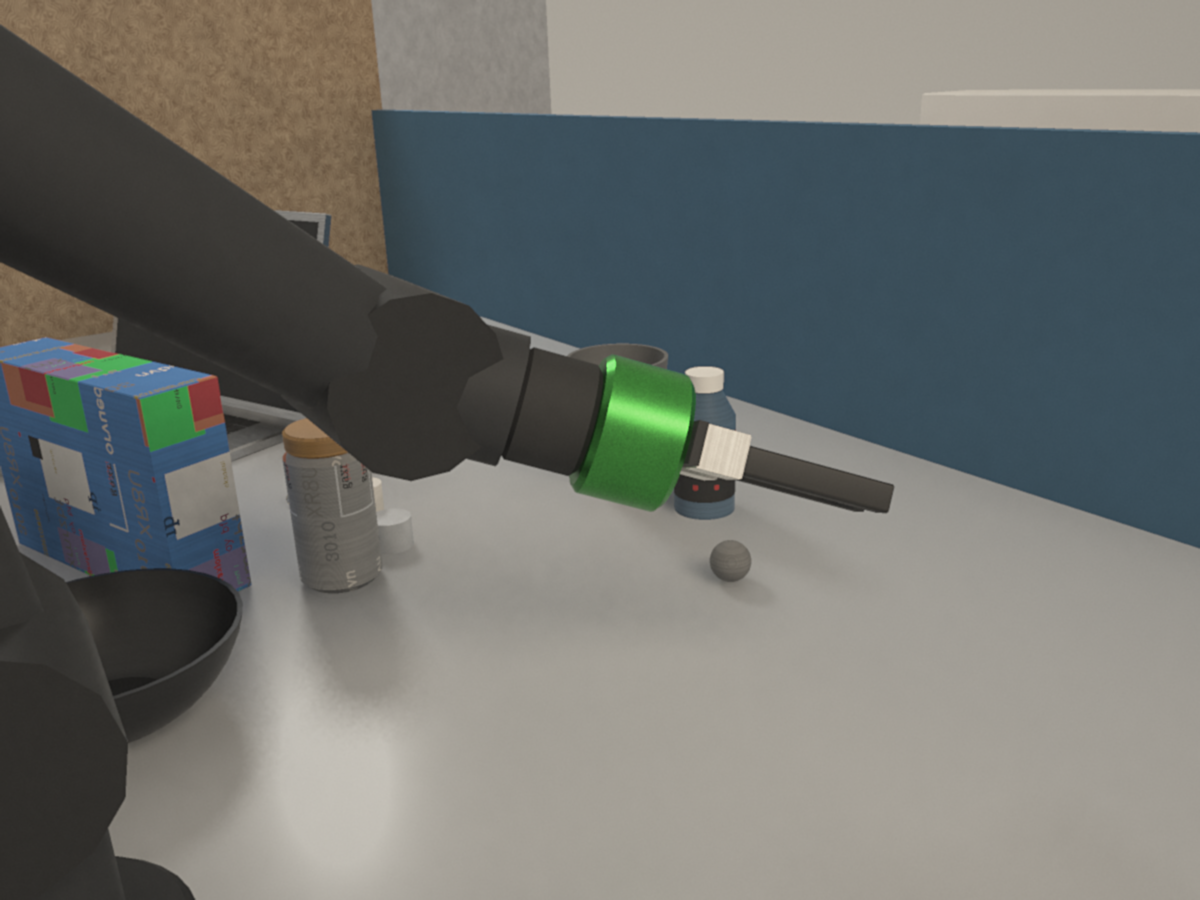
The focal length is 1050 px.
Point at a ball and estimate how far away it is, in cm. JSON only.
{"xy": [730, 561], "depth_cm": 74.0}
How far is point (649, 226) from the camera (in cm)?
121.3
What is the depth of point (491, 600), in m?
0.743
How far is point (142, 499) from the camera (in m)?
0.716
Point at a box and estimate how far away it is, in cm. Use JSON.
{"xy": [118, 462], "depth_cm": 72.1}
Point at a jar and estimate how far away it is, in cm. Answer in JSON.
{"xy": [330, 511], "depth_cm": 73.3}
